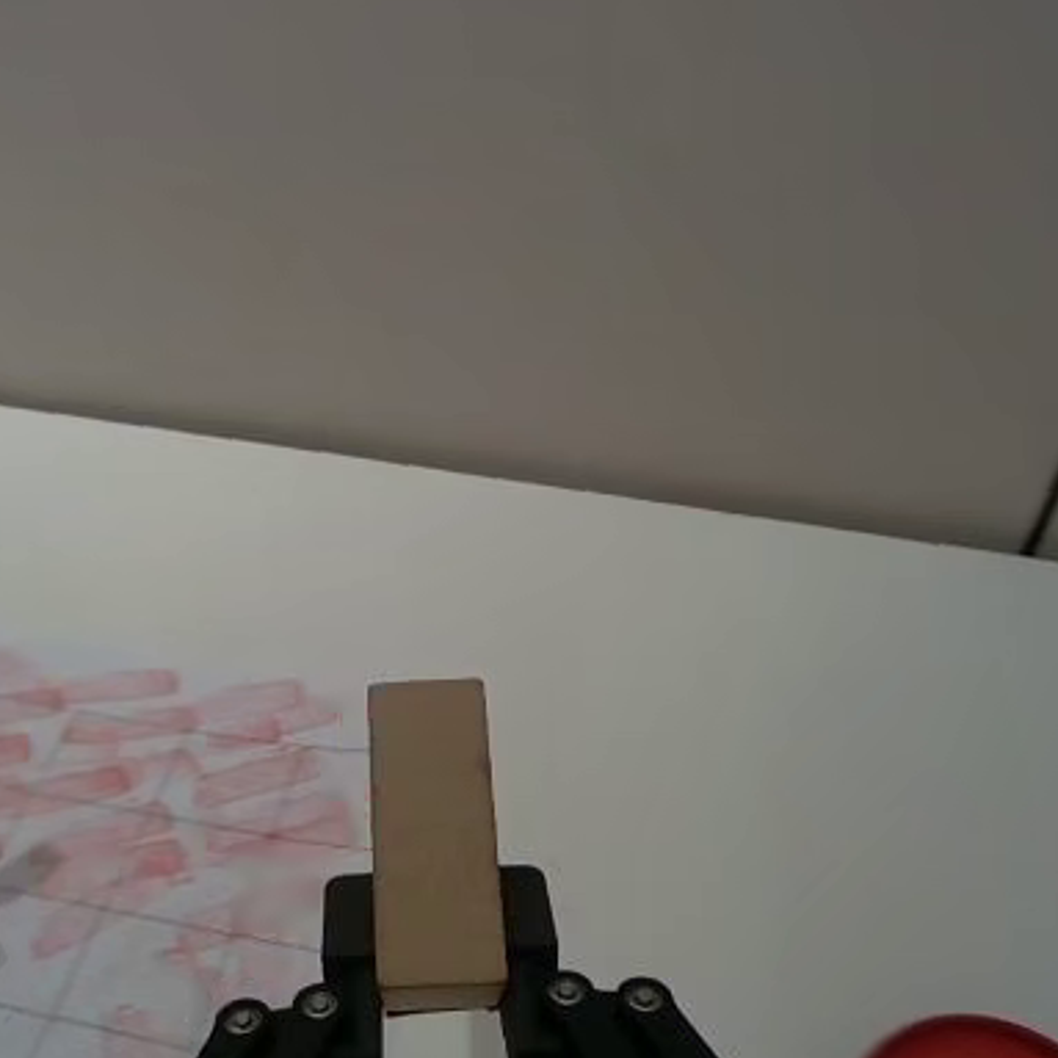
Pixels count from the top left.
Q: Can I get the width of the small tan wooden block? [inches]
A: 0.7
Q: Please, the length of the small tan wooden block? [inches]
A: 1.9
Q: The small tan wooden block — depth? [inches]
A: 6.3
